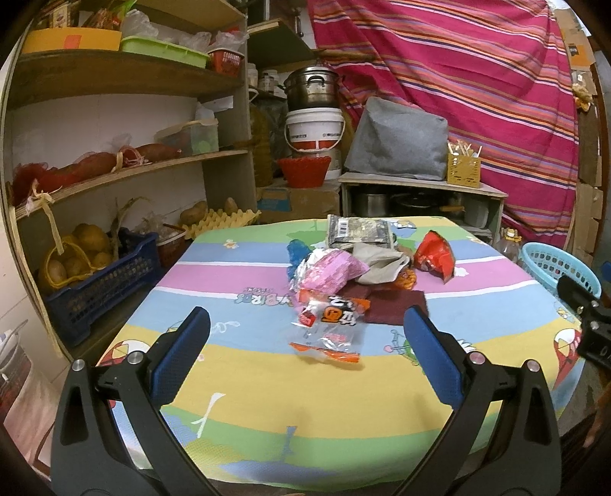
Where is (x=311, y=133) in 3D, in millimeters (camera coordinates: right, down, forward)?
(30, -534, 1068)

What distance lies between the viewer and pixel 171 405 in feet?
0.541

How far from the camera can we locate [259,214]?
968 mm

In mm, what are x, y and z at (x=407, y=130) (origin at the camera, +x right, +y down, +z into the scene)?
(447, -492, 878)

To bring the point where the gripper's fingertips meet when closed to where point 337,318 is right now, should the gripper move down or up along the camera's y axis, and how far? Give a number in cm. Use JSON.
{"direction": "down", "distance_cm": 4.0}

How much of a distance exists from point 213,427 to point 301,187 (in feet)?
3.045

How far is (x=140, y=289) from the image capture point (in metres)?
0.471

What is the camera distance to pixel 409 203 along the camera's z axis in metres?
0.982

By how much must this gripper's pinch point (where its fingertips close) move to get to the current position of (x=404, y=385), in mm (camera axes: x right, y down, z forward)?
(97, 105, 55)

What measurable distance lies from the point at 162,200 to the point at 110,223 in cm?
25.5

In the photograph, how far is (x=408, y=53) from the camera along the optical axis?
884mm

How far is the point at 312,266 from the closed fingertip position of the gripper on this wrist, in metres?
0.166

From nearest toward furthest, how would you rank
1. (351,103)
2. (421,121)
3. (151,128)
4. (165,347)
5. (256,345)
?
1. (165,347)
2. (256,345)
3. (151,128)
4. (421,121)
5. (351,103)

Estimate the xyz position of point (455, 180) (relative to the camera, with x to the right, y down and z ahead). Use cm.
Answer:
(63.9, -26.5, 83.4)

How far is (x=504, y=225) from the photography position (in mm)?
1107

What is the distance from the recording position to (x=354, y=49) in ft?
3.318

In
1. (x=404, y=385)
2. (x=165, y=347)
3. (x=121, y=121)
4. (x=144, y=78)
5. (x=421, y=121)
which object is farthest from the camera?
(x=421, y=121)

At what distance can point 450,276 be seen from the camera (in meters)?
0.338

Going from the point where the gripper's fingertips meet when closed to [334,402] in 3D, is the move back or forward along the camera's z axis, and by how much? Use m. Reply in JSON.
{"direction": "forward", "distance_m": 0.050}

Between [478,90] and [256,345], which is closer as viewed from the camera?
[256,345]

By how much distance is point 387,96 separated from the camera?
104.6 centimetres

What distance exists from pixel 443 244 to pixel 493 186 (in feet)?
3.720

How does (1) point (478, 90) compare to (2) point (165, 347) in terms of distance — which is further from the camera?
(1) point (478, 90)

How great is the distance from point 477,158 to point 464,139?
341 mm

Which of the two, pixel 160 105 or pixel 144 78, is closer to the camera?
pixel 144 78

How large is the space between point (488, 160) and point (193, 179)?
1.538m

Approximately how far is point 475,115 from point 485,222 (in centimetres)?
62.4
